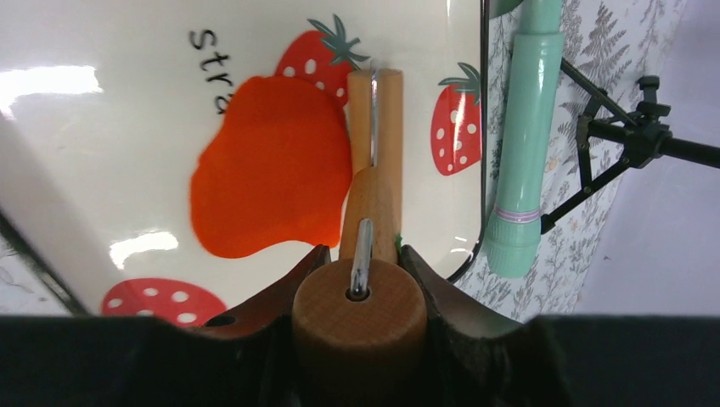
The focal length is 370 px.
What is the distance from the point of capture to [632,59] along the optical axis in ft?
1.144

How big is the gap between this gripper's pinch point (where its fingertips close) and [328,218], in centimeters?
9.5

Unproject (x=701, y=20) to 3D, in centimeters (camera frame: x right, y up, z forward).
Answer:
(33.5, 18.6, 36.2)

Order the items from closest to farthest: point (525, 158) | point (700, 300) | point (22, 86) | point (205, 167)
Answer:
point (22, 86) < point (205, 167) < point (525, 158) < point (700, 300)

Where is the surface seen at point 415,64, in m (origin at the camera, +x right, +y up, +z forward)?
(0.032, 0.089, 0.228)

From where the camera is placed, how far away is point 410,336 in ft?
0.255

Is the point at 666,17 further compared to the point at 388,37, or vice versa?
the point at 666,17

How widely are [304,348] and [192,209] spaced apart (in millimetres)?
142

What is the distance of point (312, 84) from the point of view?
199 mm

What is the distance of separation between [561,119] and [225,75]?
0.959 ft

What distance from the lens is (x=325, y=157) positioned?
0.222m

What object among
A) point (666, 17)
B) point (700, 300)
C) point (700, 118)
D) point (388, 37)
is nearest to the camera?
point (388, 37)

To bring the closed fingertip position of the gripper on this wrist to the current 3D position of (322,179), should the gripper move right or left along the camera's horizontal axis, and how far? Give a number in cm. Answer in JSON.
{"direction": "left", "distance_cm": 2.5}

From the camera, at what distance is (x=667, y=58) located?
38.0cm

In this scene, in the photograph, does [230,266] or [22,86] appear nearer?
[22,86]

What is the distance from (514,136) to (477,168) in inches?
1.47

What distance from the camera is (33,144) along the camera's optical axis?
15.0 centimetres

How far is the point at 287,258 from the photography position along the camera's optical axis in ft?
0.783

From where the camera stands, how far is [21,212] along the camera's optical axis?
158mm

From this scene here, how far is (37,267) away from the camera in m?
0.169

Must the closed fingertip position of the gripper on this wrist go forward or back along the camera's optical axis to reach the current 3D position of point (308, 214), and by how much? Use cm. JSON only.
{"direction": "forward", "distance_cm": 8.3}

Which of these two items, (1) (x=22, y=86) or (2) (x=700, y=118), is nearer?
(1) (x=22, y=86)

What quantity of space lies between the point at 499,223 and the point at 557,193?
0.377 feet

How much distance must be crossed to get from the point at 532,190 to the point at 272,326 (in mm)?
271

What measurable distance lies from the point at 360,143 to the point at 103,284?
0.504 ft

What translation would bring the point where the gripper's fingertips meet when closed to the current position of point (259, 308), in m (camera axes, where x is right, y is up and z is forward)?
(-0.023, -0.005, -0.066)

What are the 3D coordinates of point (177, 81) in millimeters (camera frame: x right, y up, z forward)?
(-85, 58, 167)
